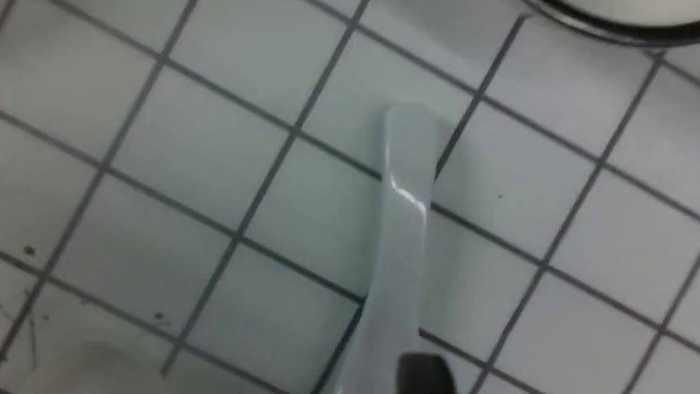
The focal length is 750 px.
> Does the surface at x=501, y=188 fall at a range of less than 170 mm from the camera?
No.
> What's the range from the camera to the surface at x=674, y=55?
About 260 mm.
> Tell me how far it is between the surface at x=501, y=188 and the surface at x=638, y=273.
About 57 mm.
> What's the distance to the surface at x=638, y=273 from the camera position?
About 261 mm.
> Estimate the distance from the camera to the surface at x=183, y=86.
About 243 mm.
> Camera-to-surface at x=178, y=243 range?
About 244 mm.
